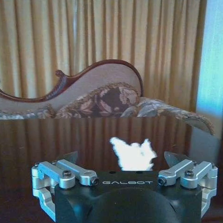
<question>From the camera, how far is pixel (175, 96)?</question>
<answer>The depth is 2.52 m.</answer>
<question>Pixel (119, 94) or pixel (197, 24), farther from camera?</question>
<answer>The farther one is pixel (197, 24).</answer>
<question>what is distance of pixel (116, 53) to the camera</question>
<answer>Approximately 2.29 m.</answer>
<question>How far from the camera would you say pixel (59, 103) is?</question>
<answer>The camera is 1.68 m from pixel (59, 103).</answer>
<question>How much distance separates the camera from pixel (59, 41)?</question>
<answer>2.11 m or so.</answer>
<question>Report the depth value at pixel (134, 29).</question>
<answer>Depth: 2.27 m.</answer>
